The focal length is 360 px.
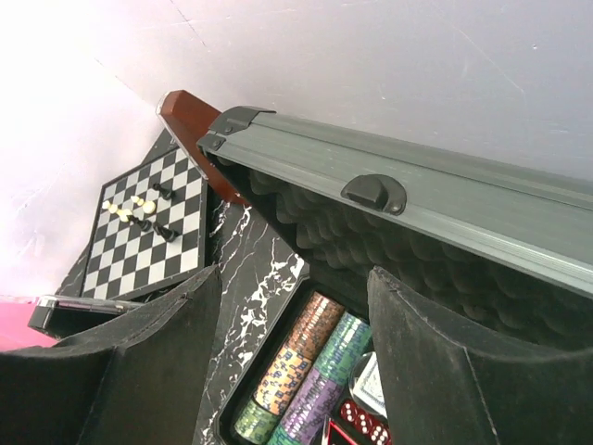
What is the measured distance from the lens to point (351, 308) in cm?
39.5

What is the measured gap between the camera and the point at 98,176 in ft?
2.698

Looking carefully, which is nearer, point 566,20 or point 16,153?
point 566,20

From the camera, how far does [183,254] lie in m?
0.594

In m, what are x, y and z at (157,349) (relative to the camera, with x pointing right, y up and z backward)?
(-0.032, -0.028, -0.082)

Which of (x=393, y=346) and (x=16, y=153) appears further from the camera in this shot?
(x=16, y=153)

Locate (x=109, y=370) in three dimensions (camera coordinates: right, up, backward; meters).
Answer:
(-0.032, -0.025, -0.061)

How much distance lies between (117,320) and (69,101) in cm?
82.5

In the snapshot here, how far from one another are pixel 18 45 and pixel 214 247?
0.525 m

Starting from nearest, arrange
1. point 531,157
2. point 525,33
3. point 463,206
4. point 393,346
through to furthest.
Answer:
1. point 393,346
2. point 463,206
3. point 525,33
4. point 531,157

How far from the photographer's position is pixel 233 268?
0.556 metres

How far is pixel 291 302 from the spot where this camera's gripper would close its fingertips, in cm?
28.3

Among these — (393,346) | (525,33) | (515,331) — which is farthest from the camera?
(525,33)

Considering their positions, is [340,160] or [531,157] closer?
[340,160]

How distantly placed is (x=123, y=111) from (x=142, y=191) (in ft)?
0.733

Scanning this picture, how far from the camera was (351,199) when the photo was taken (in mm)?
177

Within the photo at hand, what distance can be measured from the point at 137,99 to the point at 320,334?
2.357ft

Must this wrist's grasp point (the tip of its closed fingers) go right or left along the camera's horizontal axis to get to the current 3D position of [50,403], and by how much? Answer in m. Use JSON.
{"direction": "left", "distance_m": 0.034}

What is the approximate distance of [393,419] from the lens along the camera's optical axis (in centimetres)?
10.9

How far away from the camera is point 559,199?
5.29 inches

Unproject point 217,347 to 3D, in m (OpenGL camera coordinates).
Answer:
(-0.112, -0.169, -0.507)

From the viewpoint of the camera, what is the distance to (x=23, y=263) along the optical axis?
763mm

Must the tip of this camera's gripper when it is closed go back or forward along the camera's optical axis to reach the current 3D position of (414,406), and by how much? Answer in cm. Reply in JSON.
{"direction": "back", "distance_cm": 5.9}

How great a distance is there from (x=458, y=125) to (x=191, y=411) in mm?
357

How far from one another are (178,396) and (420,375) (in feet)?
0.205

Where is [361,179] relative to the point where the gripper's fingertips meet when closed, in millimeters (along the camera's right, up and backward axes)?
(33, 42, -25)

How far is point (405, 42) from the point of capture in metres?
0.309
